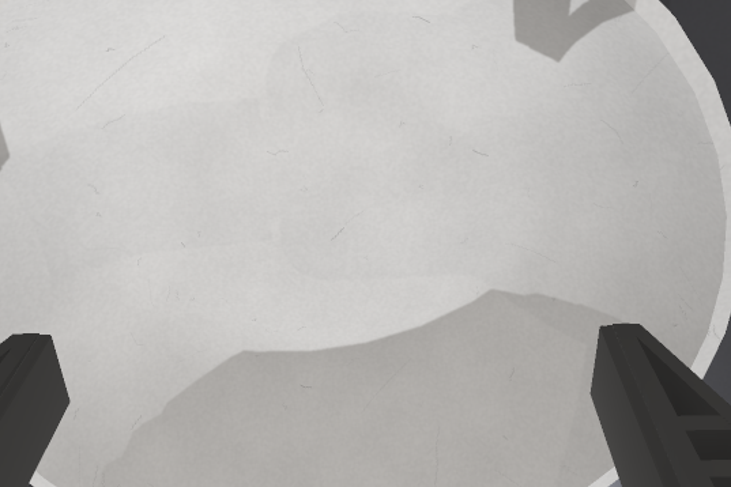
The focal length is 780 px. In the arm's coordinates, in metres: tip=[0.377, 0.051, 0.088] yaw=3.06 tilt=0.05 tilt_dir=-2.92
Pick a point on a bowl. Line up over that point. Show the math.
Bowl: pixel (319, 212)
Where the gripper would land: (330, 231)
Gap right in the picture ≈ -0.002 m
Gap up in the picture ≈ 0.005 m
Picture right, in the arm's axes = (cos(yaw), sin(yaw)) = (cos(3.06), sin(3.06)) = (-0.997, 0.082)
Picture up, in the arm's axes = (-sin(yaw), cos(yaw)) = (-0.082, -0.997)
Move = gap right · picture right + gap up · picture up = -0.002 · (-0.997, 0.082) + 0.005 · (-0.082, -0.997) = (0.002, -0.005) m
New position = tip + move = (0.377, 0.051) + (0.002, -0.005) = (0.379, 0.046) m
Length of the move = √(0.002² + (-0.005)²) = 0.005 m
Lined up already (within 0.02 m)? 0.005 < 0.02, so yes
